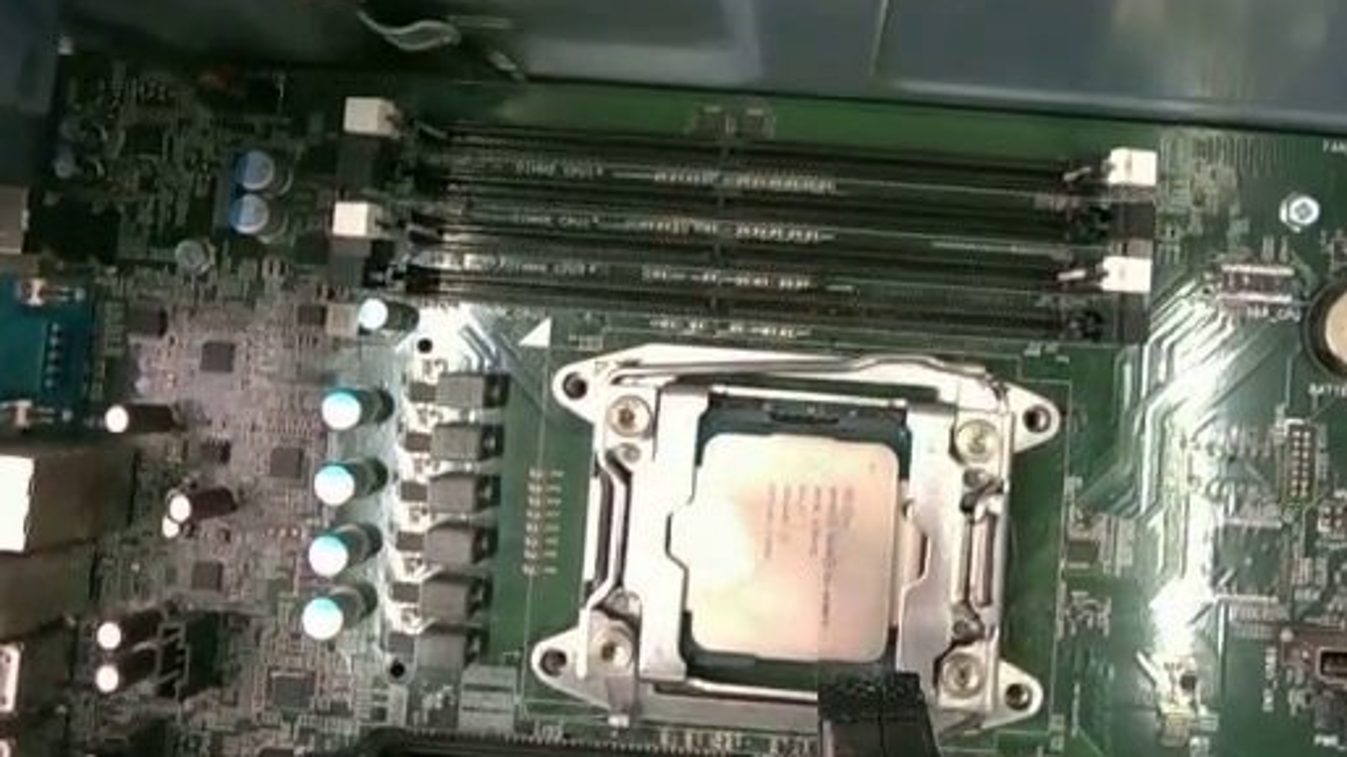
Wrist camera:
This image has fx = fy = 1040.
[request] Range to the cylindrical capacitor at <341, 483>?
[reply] About 0.203m
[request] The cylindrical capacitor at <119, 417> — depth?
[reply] About 0.200m
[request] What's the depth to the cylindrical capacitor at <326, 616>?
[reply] About 0.202m
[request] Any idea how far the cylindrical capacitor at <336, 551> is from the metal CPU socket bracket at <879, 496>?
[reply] About 0.107m
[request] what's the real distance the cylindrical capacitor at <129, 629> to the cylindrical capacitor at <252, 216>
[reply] About 0.084m
